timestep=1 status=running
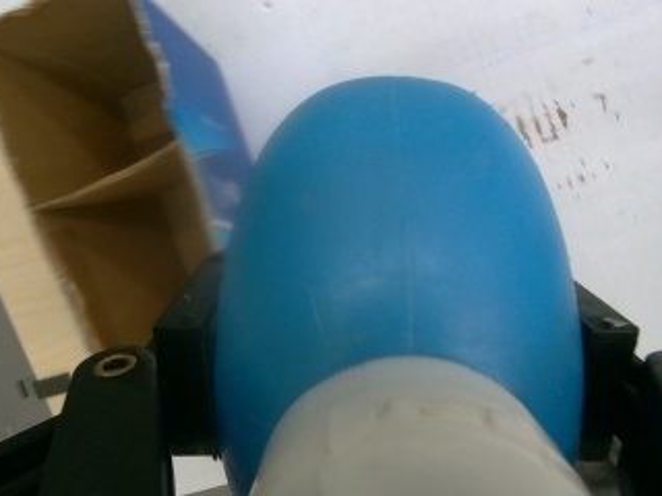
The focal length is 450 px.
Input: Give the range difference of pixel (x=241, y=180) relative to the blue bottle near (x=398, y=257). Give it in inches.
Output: 10.6
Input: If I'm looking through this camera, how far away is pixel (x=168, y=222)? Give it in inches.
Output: 16.1
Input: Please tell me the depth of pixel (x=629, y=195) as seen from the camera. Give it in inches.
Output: 15.1
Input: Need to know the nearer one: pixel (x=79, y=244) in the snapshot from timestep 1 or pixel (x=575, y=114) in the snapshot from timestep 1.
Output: pixel (x=79, y=244) in the snapshot from timestep 1
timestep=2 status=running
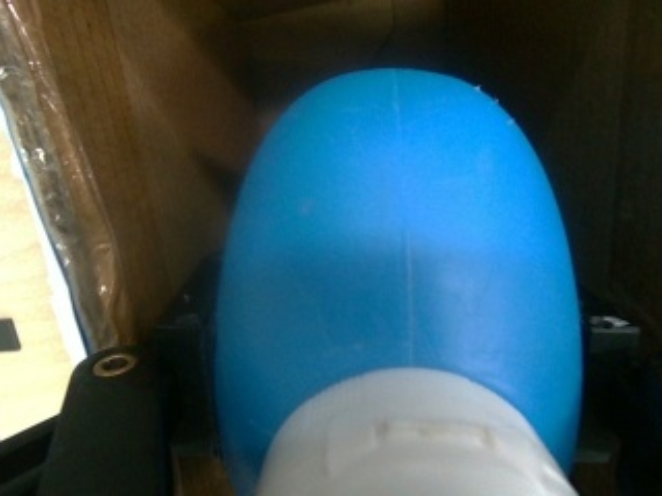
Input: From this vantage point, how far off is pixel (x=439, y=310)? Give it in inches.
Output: 2.6
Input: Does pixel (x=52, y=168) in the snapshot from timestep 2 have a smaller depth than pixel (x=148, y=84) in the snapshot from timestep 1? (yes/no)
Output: yes
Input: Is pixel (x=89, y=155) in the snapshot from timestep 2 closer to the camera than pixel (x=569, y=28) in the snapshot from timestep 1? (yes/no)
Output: yes
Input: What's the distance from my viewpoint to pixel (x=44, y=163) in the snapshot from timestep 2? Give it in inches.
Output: 2.5
